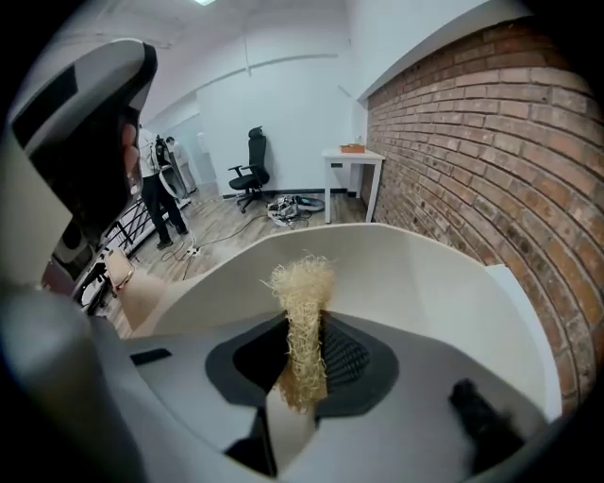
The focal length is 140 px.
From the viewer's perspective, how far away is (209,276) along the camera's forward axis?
0.344 ft

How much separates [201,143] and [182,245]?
389.0 cm

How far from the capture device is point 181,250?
1.527m

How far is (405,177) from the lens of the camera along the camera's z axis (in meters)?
0.841

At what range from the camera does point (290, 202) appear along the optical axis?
1.939 metres

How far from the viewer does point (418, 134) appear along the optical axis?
59.7 cm

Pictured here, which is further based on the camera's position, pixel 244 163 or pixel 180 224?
pixel 244 163

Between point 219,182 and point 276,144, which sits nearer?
point 276,144

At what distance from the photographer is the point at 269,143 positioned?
1991 millimetres

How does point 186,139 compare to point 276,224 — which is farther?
point 186,139

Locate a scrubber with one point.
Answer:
(303, 282)

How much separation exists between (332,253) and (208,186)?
4944mm

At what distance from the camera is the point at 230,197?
8.842 feet

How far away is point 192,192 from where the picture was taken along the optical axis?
137.74 inches

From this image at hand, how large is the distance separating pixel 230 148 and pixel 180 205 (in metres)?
1.861

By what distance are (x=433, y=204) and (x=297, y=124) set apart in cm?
208.8

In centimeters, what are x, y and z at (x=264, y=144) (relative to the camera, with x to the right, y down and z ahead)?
(-56.4, -142.3, 182.1)

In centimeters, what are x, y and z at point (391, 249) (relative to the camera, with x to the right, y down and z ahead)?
(9.7, 0.9, 14.4)
